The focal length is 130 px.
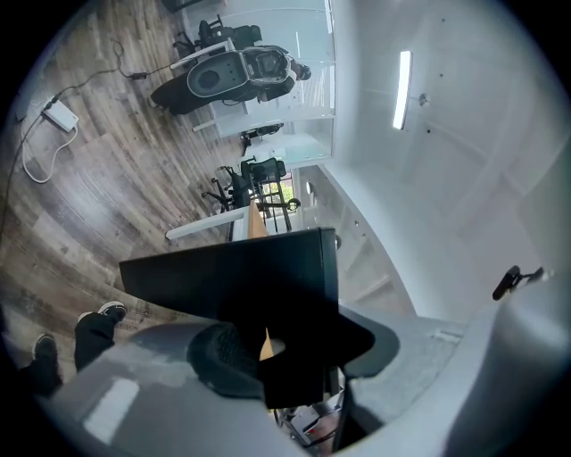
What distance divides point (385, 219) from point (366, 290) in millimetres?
3918

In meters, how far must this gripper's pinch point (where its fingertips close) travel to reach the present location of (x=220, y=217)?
0.85

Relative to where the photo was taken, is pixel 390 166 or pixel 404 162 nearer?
pixel 404 162

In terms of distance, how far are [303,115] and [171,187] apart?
2.59 metres

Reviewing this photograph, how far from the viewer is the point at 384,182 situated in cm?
240.9

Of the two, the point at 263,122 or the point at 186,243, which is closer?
the point at 186,243

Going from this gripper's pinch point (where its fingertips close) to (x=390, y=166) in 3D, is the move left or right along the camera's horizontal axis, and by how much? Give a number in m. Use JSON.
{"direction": "right", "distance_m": 2.076}

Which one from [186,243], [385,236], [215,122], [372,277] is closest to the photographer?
[186,243]

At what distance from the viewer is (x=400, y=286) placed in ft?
4.18

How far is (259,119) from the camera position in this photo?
81.08 inches

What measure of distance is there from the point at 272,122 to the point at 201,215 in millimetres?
2173

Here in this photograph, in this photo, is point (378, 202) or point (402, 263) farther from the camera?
point (378, 202)

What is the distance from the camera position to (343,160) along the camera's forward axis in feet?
9.72

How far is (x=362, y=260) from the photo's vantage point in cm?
450.1

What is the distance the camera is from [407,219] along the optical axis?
1.78m

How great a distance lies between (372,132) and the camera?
226.2 centimetres

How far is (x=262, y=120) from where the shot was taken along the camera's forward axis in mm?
2086

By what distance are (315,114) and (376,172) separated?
72.65 inches

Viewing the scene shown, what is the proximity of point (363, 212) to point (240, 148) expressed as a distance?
12.788 feet

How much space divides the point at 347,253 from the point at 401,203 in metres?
3.72

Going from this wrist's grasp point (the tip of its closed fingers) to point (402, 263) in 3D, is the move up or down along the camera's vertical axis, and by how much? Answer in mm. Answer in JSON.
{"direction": "down", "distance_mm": 355}

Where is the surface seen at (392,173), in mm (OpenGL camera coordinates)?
(2097, 1172, -2222)

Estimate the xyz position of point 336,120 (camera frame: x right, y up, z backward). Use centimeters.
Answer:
(98.5, 226.3, -222.3)

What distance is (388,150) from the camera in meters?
2.13

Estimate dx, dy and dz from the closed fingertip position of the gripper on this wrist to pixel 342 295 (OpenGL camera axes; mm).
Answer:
(2349, -2796, -5286)

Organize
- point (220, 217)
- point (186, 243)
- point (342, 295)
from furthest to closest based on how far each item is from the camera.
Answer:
point (342, 295)
point (186, 243)
point (220, 217)

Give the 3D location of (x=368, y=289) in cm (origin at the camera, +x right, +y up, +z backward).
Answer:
(297.0, -216.2, -434.7)
